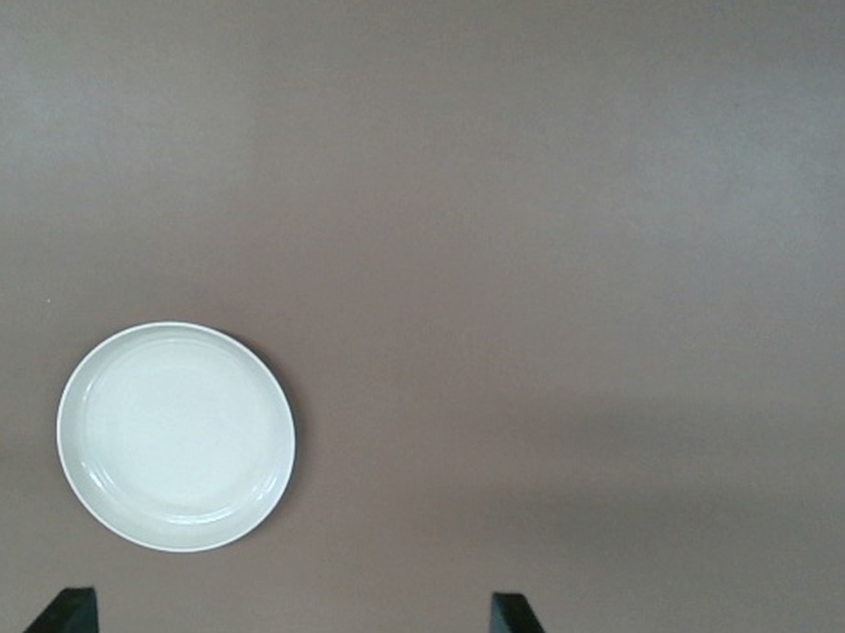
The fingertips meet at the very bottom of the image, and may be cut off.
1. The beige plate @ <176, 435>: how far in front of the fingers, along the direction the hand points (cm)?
approx. 41.1 cm
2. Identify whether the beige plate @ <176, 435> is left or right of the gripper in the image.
left
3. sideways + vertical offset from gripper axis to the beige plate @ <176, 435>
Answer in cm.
left: 13.0 cm and down: 4.9 cm
